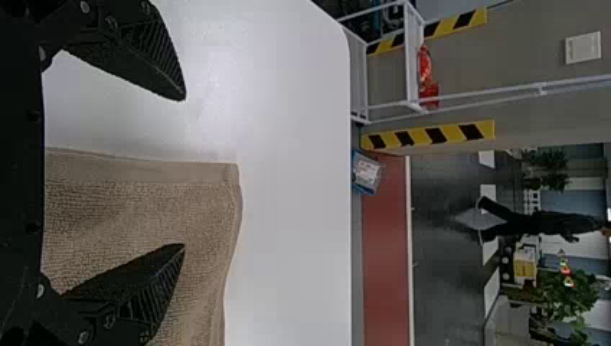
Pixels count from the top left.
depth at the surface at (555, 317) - 6.73 m
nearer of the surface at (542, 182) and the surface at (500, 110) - the surface at (500, 110)
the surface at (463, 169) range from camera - 4.78 m
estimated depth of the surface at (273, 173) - 0.31 m
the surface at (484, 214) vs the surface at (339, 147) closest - the surface at (339, 147)
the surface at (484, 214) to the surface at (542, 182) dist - 8.12 m
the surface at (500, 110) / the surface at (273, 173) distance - 1.70 m
